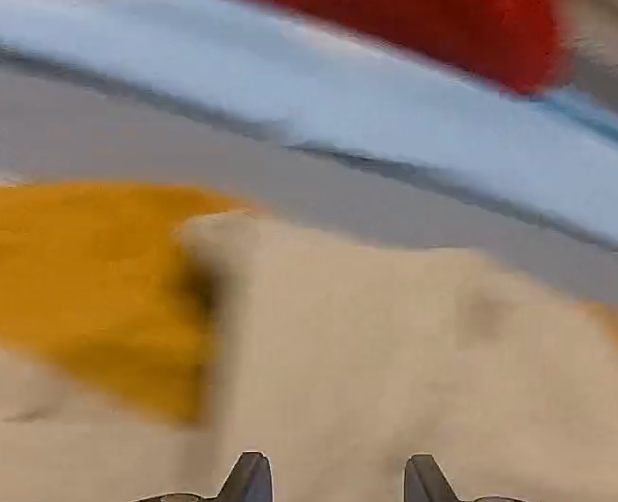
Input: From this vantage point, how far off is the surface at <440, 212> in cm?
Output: Its depth is about 51.9 cm.
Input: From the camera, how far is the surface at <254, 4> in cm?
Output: I'd estimate 56.2 cm.
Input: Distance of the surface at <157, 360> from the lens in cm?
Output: That's 26.4 cm.
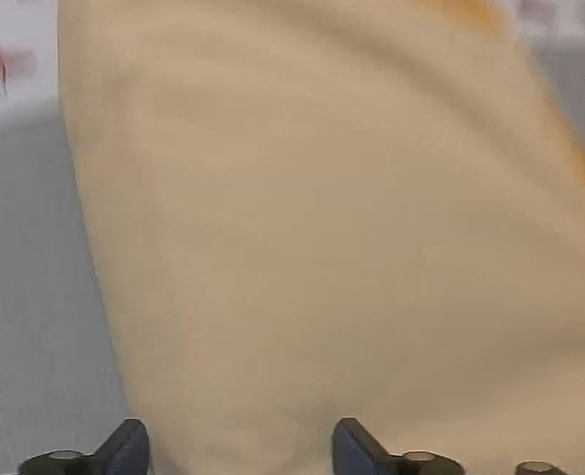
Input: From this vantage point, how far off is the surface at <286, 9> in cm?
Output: Its depth is about 22.6 cm.
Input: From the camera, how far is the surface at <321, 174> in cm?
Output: I'd estimate 18.9 cm.
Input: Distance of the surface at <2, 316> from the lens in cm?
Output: That's 21.6 cm.
